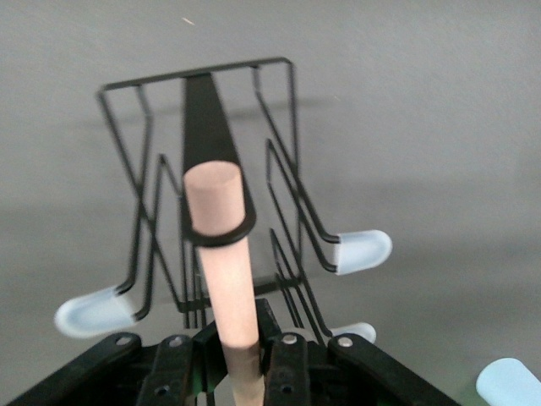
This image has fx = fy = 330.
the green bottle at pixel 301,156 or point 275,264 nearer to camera This photo doesn't show any green bottle.
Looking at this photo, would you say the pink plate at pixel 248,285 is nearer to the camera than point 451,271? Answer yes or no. This image doesn't seem to have a pink plate in it.
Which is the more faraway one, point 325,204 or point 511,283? Farther: point 511,283
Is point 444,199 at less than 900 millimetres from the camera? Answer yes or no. yes
